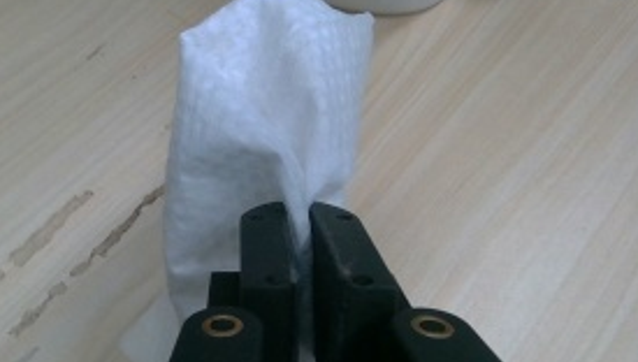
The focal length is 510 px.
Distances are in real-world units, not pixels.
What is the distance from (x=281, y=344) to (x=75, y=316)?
151 mm

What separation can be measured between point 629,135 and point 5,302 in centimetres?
29.7

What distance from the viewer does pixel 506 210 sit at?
240 mm

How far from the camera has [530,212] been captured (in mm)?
241

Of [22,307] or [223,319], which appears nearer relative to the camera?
[223,319]

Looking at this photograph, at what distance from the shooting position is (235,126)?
10.7cm

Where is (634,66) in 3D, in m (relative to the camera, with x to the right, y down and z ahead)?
(0.160, -0.058, 0.285)

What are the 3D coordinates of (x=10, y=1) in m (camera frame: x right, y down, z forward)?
(-0.164, -0.096, 0.253)

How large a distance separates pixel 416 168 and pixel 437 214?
0.024 meters

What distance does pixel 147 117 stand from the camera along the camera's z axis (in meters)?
0.234

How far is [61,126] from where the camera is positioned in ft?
0.743

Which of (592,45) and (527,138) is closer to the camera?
(527,138)

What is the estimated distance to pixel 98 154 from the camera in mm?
223

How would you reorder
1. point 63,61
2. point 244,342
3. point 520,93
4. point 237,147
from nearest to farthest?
1. point 244,342
2. point 237,147
3. point 63,61
4. point 520,93

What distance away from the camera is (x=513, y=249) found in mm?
232

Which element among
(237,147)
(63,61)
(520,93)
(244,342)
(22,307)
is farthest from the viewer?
(520,93)

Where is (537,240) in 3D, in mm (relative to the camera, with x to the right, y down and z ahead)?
(95, 27, 236)

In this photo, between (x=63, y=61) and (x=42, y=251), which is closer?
(x=42, y=251)

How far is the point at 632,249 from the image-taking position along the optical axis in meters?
0.240

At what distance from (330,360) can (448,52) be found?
224 mm

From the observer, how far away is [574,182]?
0.251 meters

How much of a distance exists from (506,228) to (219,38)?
17.0 centimetres

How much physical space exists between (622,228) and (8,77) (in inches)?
11.72
